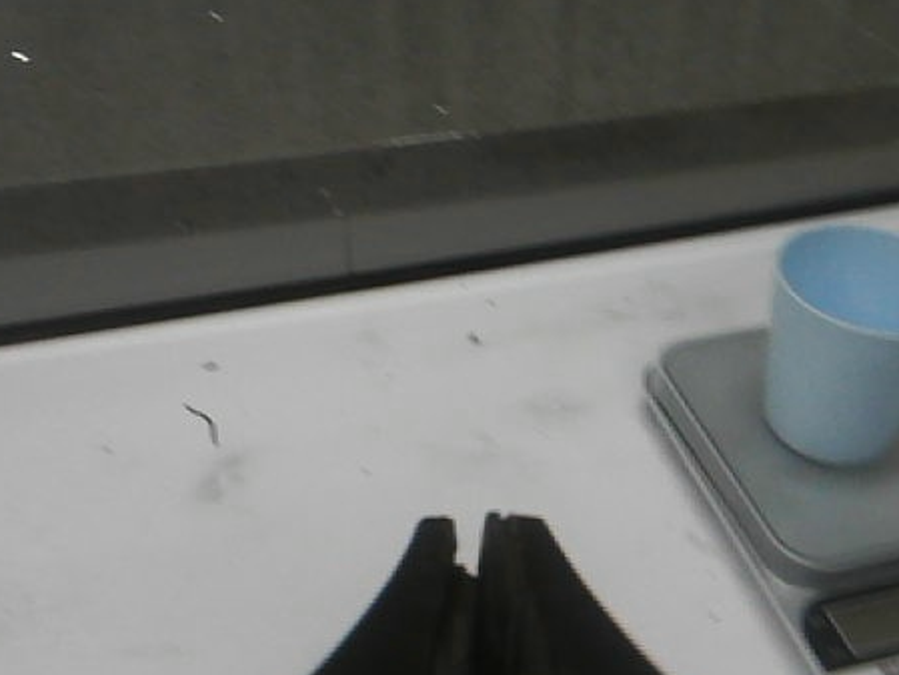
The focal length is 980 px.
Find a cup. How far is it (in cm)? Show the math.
Pixel: (869, 303)
Edge pixels: (795, 449), (892, 235)
Size in the image = sqrt((892 - 795)^2 + (449 - 235)^2) = 235 px
True size ≈ 10.2 cm
Distance from the camera = focal length * true size / size in the image = 980 * 10.2 / 235 = 42.5 cm
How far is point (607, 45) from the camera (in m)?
0.641
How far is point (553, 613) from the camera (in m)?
0.094
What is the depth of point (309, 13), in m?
0.587
